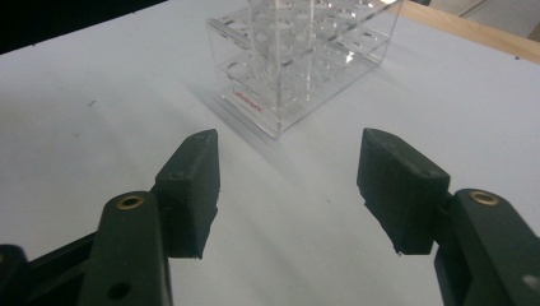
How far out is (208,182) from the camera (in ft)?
0.291

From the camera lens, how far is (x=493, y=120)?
0.788 feet

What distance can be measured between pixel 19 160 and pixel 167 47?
0.182m

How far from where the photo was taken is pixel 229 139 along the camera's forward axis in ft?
0.756

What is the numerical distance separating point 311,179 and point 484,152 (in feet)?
0.467

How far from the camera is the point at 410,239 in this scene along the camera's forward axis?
80 millimetres

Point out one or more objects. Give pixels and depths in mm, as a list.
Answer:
- tabletop (96, 128): 240 mm

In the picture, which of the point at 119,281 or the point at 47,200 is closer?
the point at 119,281

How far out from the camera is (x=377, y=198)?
93 millimetres

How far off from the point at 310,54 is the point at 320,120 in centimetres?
6.6

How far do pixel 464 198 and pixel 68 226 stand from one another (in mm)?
220

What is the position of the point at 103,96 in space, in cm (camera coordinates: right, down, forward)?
(-16.1, -5.5, 26.7)

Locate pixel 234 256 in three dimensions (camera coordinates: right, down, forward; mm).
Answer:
(-21, 64, 170)

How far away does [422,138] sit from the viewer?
0.229m

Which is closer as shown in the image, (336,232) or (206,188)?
(206,188)

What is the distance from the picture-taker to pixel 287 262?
16.8 centimetres

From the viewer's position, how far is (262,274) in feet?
0.537

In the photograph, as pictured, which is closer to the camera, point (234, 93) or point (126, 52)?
point (234, 93)
